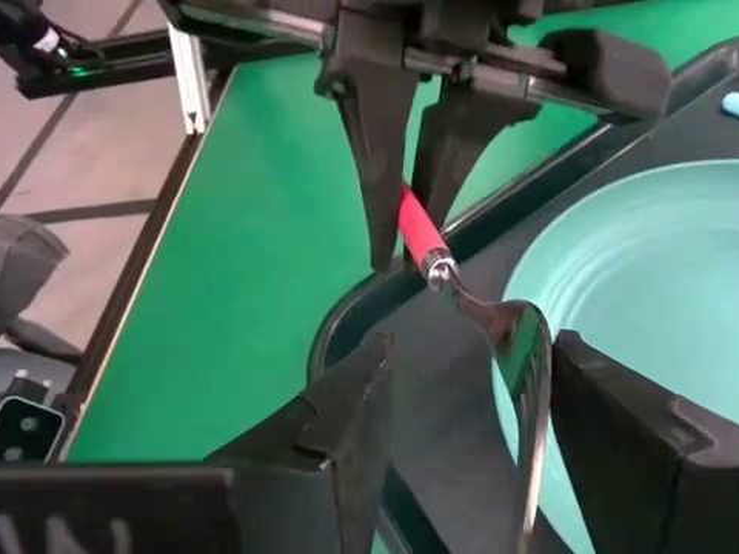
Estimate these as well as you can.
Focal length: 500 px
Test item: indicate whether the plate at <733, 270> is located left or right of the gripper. right
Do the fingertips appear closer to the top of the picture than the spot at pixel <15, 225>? no
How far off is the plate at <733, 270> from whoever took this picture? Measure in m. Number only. 0.315
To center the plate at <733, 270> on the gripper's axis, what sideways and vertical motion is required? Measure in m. right 0.178, down 0.053
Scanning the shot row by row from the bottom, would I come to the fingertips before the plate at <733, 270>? yes
